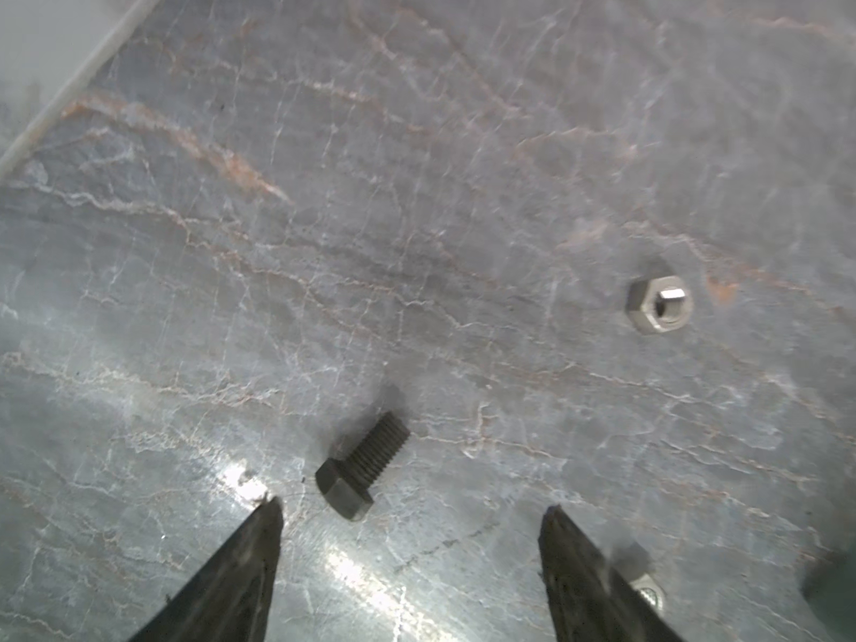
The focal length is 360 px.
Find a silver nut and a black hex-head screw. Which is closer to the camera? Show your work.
Silver nut: at (660, 306), depth ≈ 16.9 cm
Black hex-head screw: at (346, 475), depth ≈ 14.5 cm
Depths: 14.5 < 16.9
Answer: black hex-head screw
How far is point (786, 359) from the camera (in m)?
0.19
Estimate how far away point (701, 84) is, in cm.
18.2
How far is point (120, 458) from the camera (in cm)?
15.4
